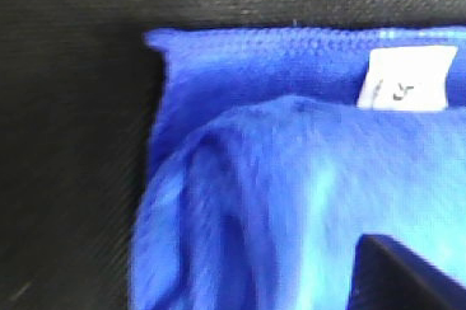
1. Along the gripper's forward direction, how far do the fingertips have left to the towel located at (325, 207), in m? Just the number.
0.019
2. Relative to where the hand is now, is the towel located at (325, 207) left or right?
right
